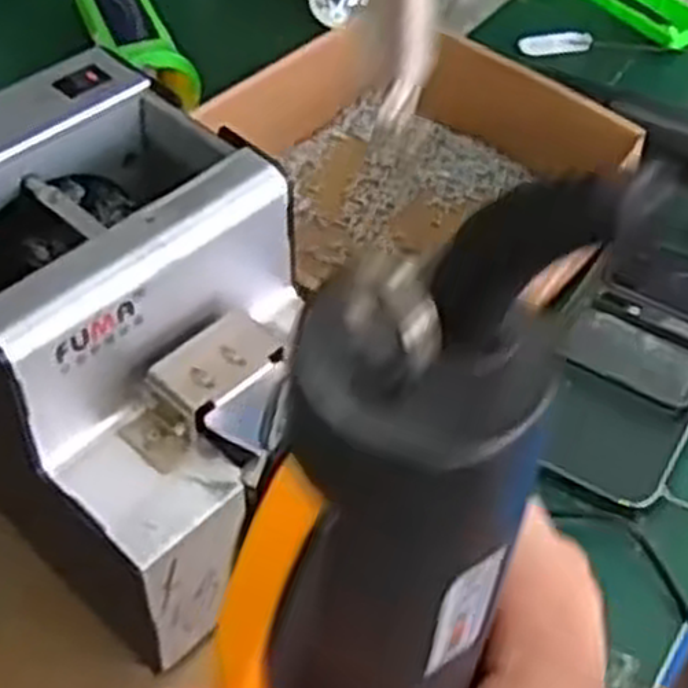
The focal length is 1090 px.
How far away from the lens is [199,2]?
1.15 m

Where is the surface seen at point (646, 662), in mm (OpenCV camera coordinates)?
(121, 125, 445)

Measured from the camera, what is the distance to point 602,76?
27.56 inches

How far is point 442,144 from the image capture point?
62.7 cm

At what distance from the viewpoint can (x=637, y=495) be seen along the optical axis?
0.48 metres

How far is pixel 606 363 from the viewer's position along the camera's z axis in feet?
1.68

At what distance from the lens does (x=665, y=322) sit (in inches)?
21.13

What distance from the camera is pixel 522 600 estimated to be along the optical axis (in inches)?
8.27

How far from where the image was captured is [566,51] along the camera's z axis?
70.9cm

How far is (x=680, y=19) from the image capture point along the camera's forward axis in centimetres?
71.3
